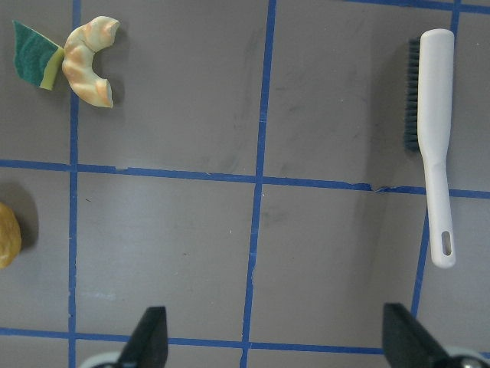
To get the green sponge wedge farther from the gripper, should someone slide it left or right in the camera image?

left

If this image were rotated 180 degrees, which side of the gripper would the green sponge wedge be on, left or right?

right

